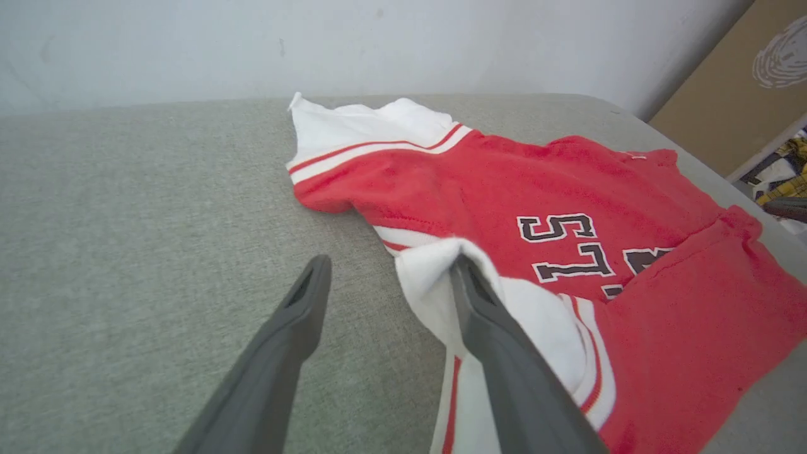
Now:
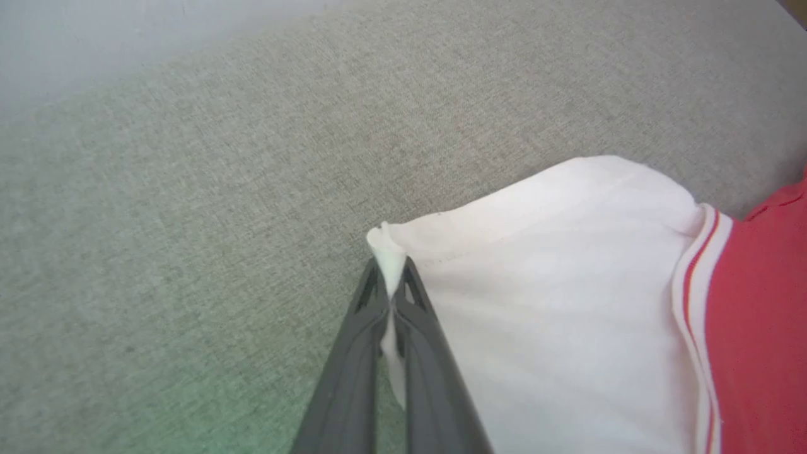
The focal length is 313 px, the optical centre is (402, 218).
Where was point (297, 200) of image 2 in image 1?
[280, 126]
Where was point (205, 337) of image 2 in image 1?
[220, 154]
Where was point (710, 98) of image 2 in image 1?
[544, 131]
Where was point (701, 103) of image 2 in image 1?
[534, 132]
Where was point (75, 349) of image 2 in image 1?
[160, 148]
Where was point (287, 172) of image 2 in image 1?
[279, 118]
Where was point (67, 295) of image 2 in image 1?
[162, 135]
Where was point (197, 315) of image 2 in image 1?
[219, 148]
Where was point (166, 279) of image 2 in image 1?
[210, 137]
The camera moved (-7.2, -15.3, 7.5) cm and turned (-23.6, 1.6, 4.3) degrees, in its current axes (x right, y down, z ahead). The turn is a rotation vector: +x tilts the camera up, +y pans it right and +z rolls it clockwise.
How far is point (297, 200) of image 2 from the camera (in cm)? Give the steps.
Same point in image 1: (280, 126)
Lens distortion: small
Without the rotation = (280, 126) rotated by (23.6, -1.6, -4.3) degrees = (224, -33)
Shift in y = -33 - 200 = -233 px
Pixels from centre = -33 - 218 = -251 px
Depth = (focal length × move down - pixels from centre × move ahead) / shift = (313 × (-15.3) - (-251) × 7.5) / (-233) = (-4788.9 - (-1882.5)) / (-233) = -2906.4 / (-233) = 12.5 cm
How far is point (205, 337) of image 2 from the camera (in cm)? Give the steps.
Same point in image 1: (220, 154)
Lens distortion: small
Without the rotation = (220, 154) rotated by (23.6, -1.6, -4.3) degrees = (161, 14)
Shift in y = 14 - 337 = -323 px
Pixels from centre = 14 - 218 = -204 px
Depth = (focal length × move down - pixels from centre × move ahead) / shift = (313 × (-15.3) - (-204) × 7.5) / (-323) = (-4788.9 - (-1530)) / (-323) = -3258.9 / (-323) = 10.1 cm
